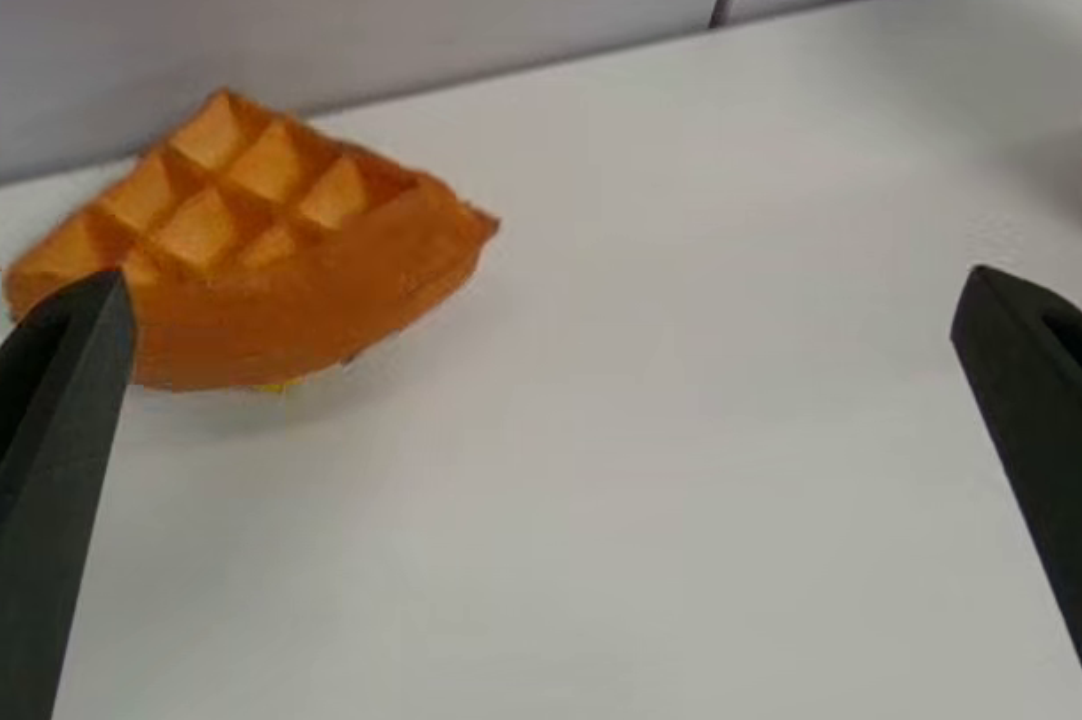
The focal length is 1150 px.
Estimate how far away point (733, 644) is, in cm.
28.4
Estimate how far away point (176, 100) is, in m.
0.32
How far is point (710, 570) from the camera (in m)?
0.29
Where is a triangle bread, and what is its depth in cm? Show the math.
Position in the image: (261, 243)
Endpoints: (153, 147), (336, 367)
Size in pixels = sqrt((336 - 153)**2 + (367 - 147)**2) = 286 px
True size ~ 7.1 cm
Depth = focal length * true size / size in pixels = 1150 * 7.1 / 286 = 28.5 cm
